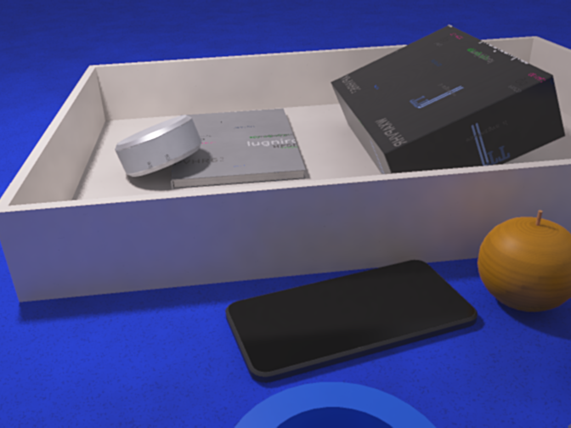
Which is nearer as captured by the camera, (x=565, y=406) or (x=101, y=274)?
(x=565, y=406)

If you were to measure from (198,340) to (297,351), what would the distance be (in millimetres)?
69

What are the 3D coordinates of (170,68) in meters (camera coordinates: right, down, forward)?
(-0.149, -0.188, 0.735)

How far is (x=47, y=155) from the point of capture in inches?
19.18

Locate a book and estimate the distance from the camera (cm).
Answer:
[240,150], 62.3 cm

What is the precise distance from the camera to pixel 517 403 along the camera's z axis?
12.72 inches

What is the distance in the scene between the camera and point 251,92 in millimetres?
765

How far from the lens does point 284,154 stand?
61.2cm

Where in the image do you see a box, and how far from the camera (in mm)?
[449,105], 511 mm

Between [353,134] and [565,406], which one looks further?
[353,134]

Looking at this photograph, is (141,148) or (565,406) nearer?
(565,406)

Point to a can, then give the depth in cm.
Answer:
[158, 146], 54.6 cm

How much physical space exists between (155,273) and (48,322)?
8.0 centimetres

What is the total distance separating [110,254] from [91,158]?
272 millimetres

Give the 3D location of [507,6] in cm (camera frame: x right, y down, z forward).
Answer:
(54.8, -51.3, 142.7)

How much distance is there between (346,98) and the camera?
2.046 ft

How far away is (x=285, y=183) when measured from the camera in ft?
1.334

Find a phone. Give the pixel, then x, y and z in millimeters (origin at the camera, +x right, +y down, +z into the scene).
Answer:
[345, 318], at (39, 69, 378)

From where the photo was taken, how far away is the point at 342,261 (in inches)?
17.22

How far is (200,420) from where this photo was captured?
1.039ft
